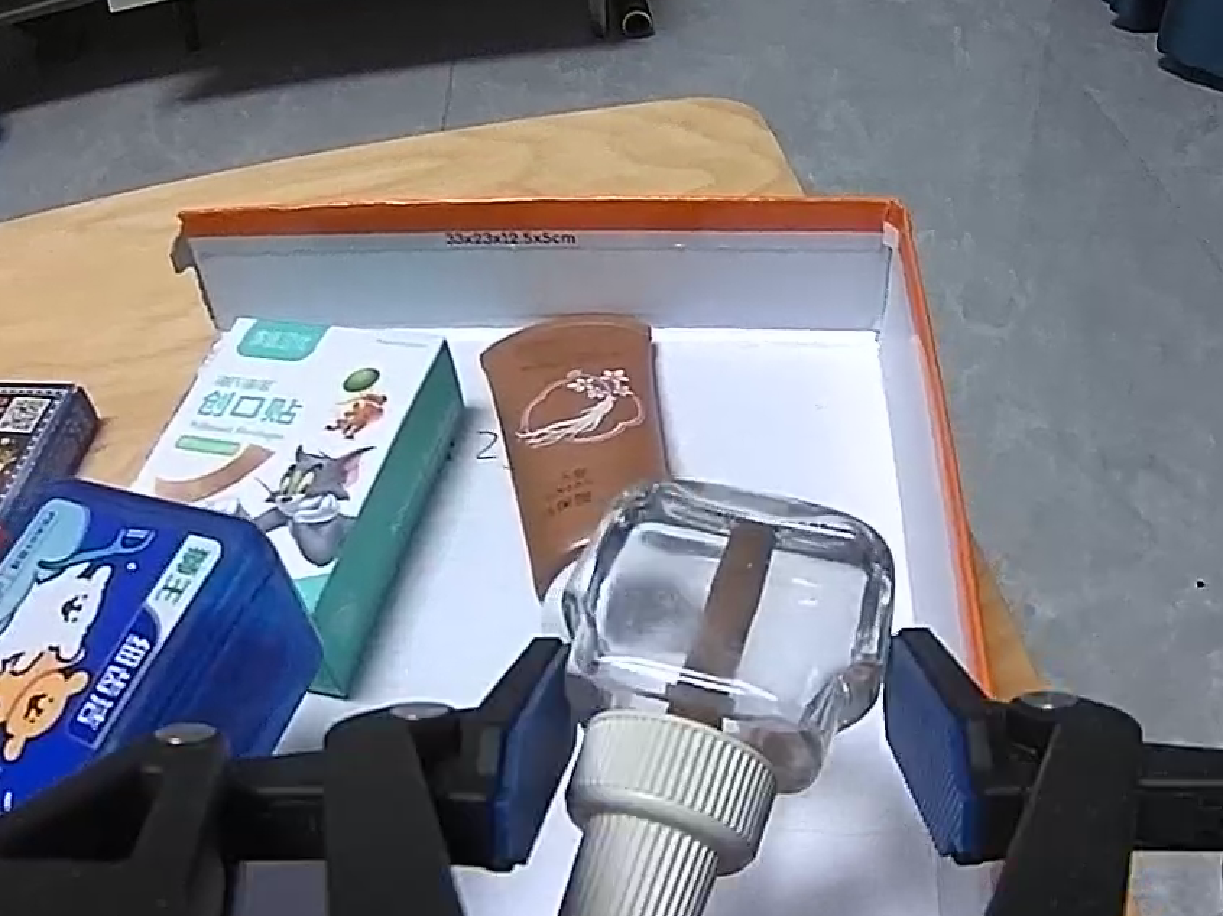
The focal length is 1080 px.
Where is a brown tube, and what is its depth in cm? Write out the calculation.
Location: (576, 402)
Opposite edges: (510, 465), (659, 429)
Size in pixels = √((659 − 510)² + (465 − 429)²) = 153 px
Real size ≈ 3.9 cm
Depth = focal length × real size ÷ size in pixels = 1080 × 3.9 ÷ 153 = 27.5 cm
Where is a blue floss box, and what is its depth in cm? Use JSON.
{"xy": [119, 617], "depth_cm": 14.2}
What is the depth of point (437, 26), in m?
1.36
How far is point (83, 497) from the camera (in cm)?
16.2
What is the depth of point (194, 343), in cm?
33.6
